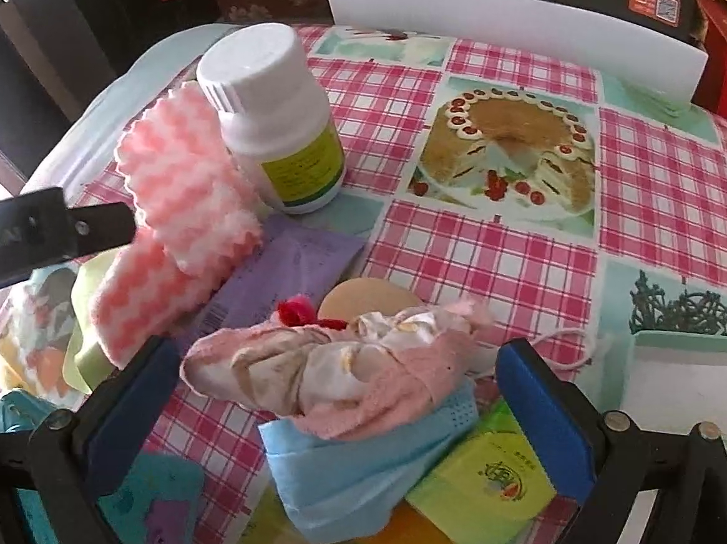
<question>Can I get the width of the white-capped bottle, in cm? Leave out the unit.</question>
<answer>5.5</answer>
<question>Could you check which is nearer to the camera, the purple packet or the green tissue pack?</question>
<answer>green tissue pack</answer>
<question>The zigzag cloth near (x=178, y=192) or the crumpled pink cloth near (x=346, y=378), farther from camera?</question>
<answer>zigzag cloth</answer>
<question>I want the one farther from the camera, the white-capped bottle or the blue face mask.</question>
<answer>white-capped bottle</answer>
